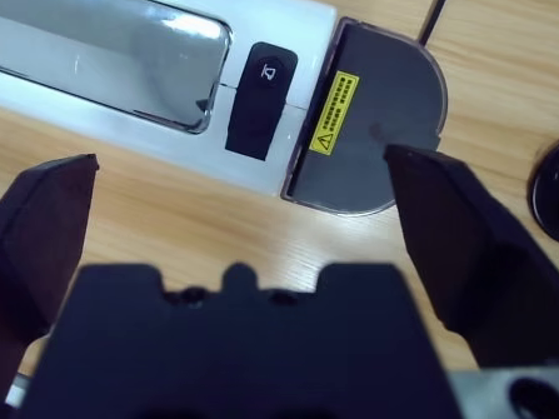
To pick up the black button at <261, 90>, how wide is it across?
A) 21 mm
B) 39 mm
A) 21 mm
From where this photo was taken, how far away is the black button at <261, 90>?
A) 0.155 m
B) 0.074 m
A) 0.155 m
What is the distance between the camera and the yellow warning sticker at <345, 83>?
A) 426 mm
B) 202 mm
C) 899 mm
B) 202 mm
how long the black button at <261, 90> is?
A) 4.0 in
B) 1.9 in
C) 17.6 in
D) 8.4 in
B) 1.9 in
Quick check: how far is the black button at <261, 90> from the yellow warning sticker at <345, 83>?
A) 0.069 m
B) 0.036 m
A) 0.069 m
